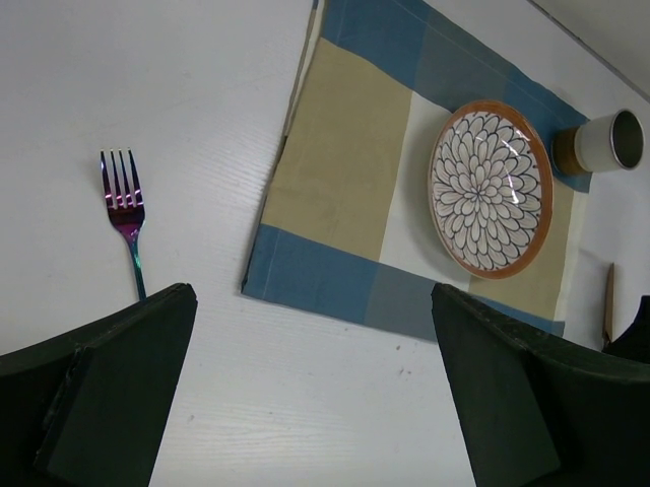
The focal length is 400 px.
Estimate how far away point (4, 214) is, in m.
0.278
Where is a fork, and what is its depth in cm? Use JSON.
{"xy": [125, 207], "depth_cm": 30.9}
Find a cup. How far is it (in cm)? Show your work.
Pixel: (605, 144)
Edge pixels: (590, 121), (606, 170)
Size in the image = √((606 − 590)² + (170 − 121)²) = 52 px
Actual size ≈ 6.7 cm
Distance from the camera = focal length × actual size / size in the image = 400 × 6.7 / 52 = 51.5 cm
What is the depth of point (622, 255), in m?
0.635
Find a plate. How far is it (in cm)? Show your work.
Pixel: (491, 178)
Edge pixels: (490, 100), (490, 278)
Size in the image = 278 − 100 = 178 px
Actual size ≈ 20.5 cm
Distance from the camera = focal length × actual size / size in the image = 400 × 20.5 / 178 = 46.1 cm
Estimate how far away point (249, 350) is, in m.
0.358
